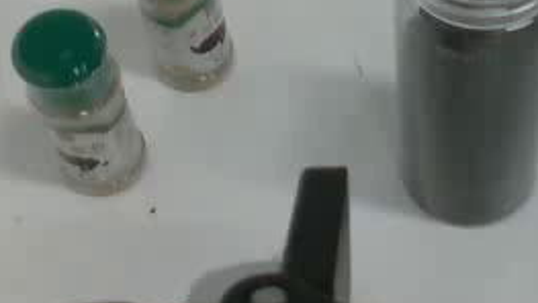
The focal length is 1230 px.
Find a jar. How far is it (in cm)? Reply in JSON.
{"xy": [66, 66], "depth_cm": 49.1}
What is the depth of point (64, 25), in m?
0.500
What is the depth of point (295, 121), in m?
0.592
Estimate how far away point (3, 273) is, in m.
0.552
